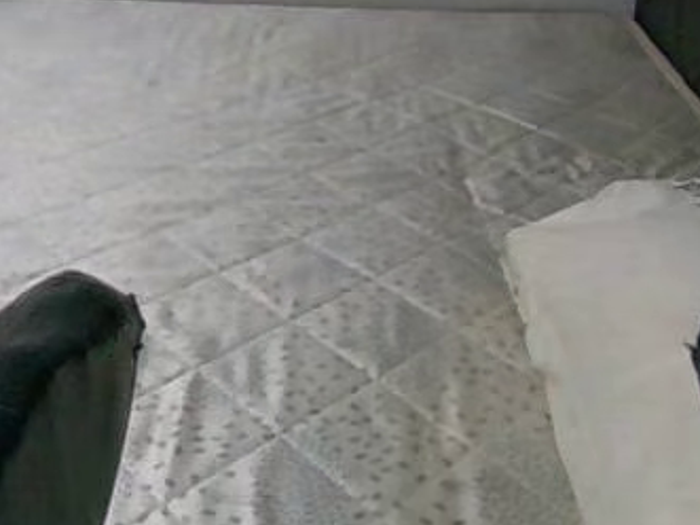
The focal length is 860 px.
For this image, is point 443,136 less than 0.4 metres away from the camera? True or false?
False.
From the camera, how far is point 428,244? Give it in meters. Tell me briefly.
In this image, the depth of point 428,244 is roughly 0.839 metres.
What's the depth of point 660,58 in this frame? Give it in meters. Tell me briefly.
Relative to the camera, point 660,58 sits at a depth of 1.232 metres.
